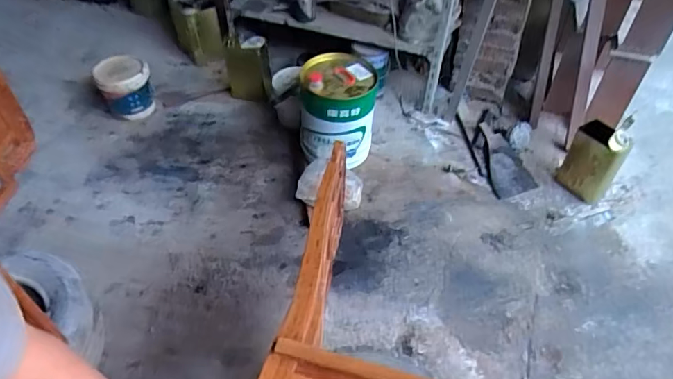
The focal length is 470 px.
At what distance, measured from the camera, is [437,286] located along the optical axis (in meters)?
1.431

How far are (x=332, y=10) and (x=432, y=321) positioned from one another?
3.956ft

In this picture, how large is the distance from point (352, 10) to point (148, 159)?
952mm

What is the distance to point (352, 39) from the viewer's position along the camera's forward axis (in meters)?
1.807

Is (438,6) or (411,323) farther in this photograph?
(438,6)

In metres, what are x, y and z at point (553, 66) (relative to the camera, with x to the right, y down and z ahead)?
(0.847, -0.478, 1.853)

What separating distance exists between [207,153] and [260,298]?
66.0 centimetres

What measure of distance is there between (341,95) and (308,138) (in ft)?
0.681

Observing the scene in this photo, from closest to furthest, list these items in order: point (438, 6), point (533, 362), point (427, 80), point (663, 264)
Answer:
point (533, 362)
point (663, 264)
point (438, 6)
point (427, 80)

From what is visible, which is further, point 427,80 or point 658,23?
point 427,80

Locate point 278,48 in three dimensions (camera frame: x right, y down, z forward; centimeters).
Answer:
(-25.1, -61.2, 205.7)

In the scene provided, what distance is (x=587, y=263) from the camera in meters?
1.484

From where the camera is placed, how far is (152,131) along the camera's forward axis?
1881mm

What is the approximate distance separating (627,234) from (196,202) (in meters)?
1.425

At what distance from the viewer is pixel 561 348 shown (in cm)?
130.2

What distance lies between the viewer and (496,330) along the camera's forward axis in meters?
1.338

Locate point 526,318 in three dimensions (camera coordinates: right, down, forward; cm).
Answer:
(54.8, 37.2, 136.6)

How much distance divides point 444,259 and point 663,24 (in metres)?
1.006

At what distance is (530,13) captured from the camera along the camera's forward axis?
1.608 metres

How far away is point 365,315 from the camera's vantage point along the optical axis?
1.372m

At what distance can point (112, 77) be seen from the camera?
5.958ft

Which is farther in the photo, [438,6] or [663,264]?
[438,6]

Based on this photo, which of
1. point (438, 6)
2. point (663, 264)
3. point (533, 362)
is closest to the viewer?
point (533, 362)
